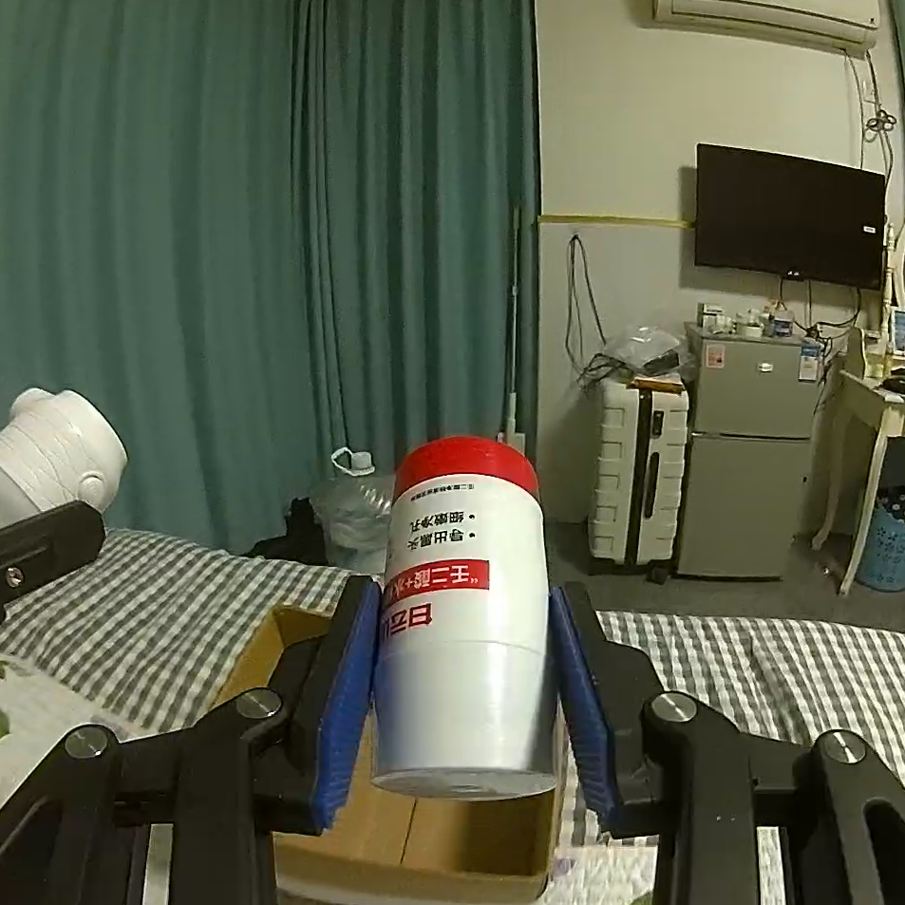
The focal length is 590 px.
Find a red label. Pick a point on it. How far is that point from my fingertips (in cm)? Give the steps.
Where the fingertips would meet: pixel (471, 604), depth: about 12.9 cm
Red label: pixel (447, 574), depth: about 10.8 cm
Ahead = object depth - fingertip depth = 10.8 - 12.9 = -2.1 cm
Right of the fingertips: about -0.5 cm
Down from the fingertips: about -1.2 cm
Distance = sqrt(ahead^2 + right^2 + down^2) = sqrt((-2.1)^2 + (-0.5)^2 + (-1.2)^2) = 2.5 cm
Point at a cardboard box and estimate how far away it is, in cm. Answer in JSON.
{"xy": [395, 852], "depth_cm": 33.3}
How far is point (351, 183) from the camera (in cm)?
213.1
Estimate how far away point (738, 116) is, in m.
1.696
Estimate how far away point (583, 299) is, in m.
2.050
